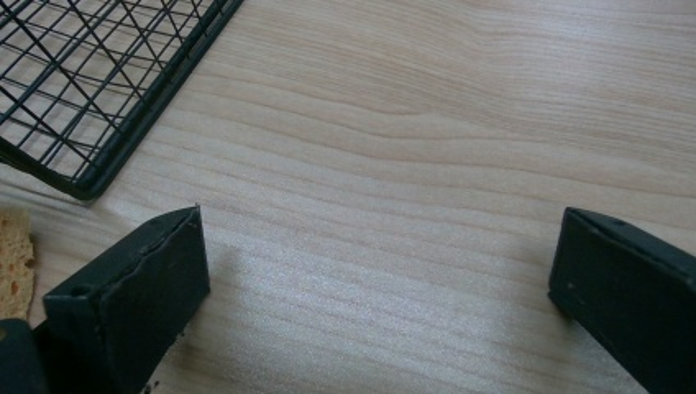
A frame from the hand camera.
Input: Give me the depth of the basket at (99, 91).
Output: Maybe 10.4 centimetres.
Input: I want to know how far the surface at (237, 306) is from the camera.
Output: Approximately 9.4 centimetres.
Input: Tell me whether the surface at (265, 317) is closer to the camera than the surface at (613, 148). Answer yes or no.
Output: yes
